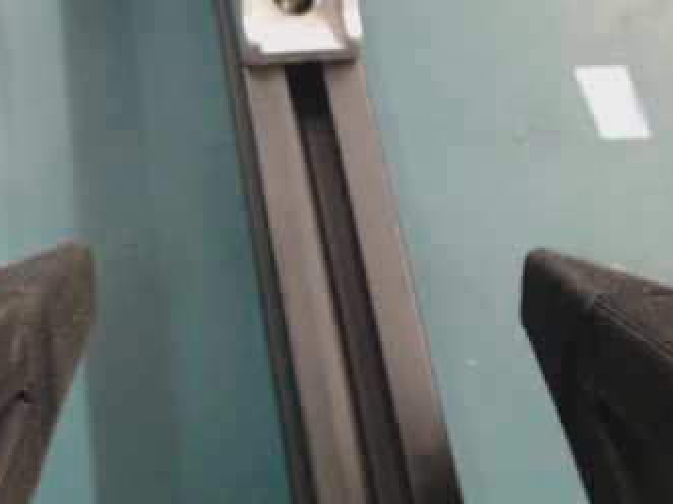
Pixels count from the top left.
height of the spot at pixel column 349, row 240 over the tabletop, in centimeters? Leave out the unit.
3.3
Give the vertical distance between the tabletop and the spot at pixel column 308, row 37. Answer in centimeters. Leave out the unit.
3.9
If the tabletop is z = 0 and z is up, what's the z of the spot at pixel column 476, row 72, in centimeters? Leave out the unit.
0.0
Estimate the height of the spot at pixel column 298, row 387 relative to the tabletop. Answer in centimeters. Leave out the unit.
3.5
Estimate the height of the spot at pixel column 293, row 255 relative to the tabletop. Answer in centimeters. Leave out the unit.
3.5
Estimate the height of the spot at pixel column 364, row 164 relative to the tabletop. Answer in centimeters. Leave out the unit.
3.6
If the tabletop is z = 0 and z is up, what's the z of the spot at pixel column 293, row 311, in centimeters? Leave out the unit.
3.5
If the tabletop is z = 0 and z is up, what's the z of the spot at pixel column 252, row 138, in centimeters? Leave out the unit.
3.4
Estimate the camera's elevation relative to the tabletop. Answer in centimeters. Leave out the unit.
19.3
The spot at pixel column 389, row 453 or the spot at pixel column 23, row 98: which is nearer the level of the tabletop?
spot at pixel column 23, row 98
